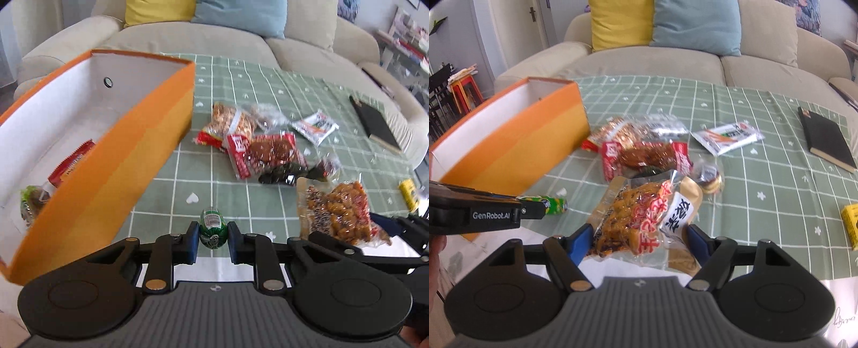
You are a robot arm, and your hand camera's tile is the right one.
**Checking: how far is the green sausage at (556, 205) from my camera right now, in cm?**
23.4 cm

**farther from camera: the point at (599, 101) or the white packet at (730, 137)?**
the point at (599, 101)

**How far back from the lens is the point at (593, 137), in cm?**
31.4 cm

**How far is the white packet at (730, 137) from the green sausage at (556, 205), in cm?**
29.3 cm

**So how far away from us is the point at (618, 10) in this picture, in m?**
0.791 m

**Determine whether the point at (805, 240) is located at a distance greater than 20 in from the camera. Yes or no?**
no

